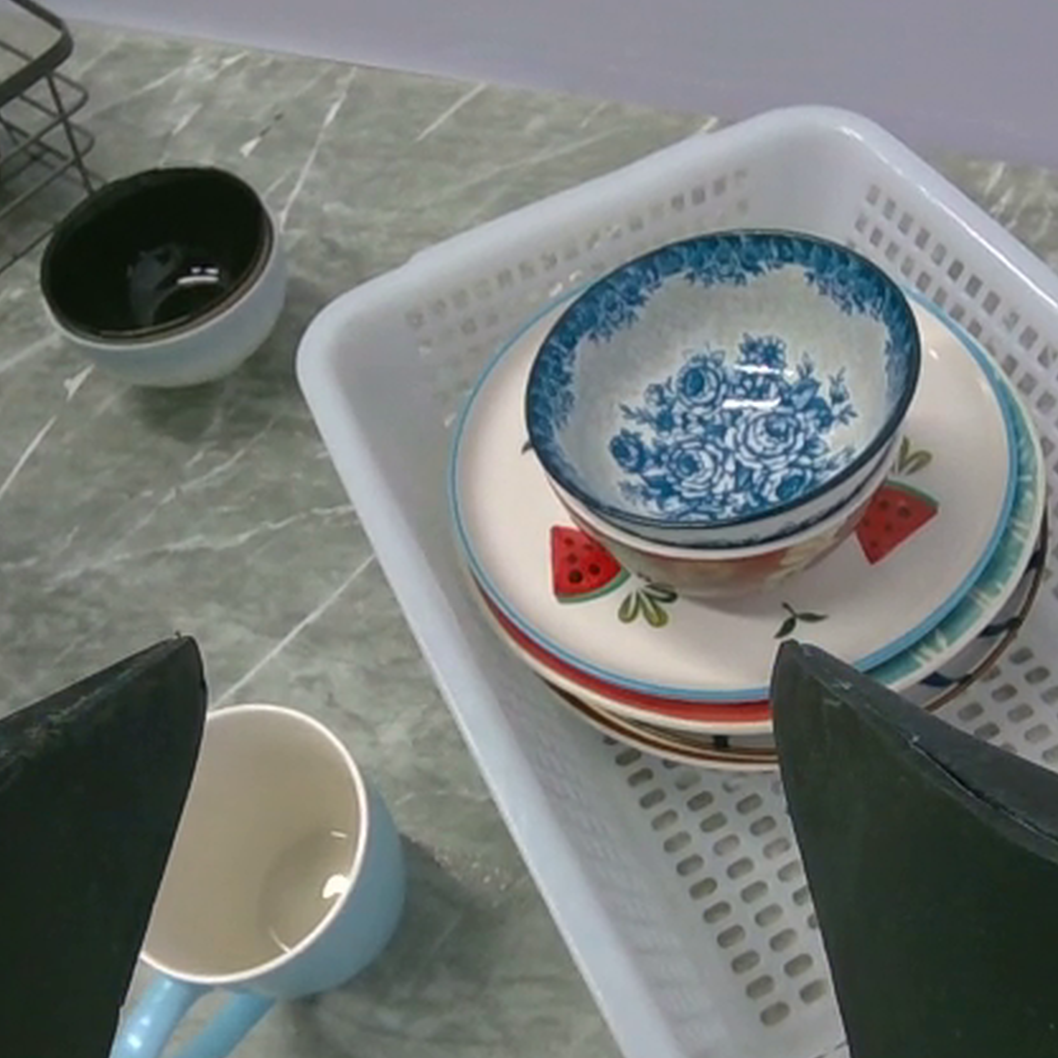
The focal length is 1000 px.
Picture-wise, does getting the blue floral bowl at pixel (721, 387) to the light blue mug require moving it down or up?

down

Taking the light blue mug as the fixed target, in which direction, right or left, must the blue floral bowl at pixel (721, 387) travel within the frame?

left

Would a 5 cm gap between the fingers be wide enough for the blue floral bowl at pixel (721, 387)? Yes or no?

no

